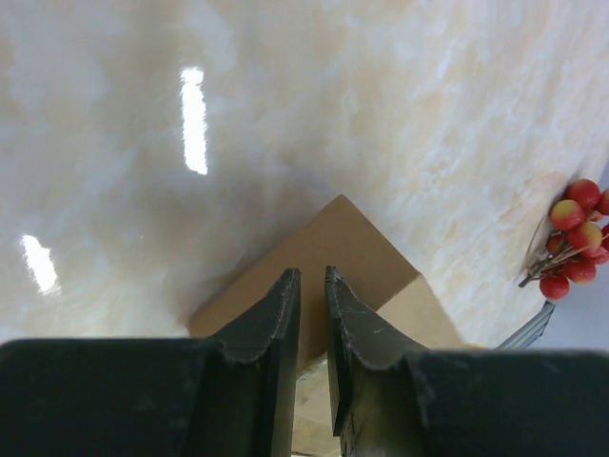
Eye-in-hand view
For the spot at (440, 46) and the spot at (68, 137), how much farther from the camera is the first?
~9.7 cm
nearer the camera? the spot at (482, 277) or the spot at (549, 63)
the spot at (549, 63)
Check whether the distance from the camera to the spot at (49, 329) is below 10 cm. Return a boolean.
false
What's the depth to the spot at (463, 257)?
~36.8 cm
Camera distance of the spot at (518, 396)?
~3.1 cm
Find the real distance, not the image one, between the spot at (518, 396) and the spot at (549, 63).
~37.7 cm
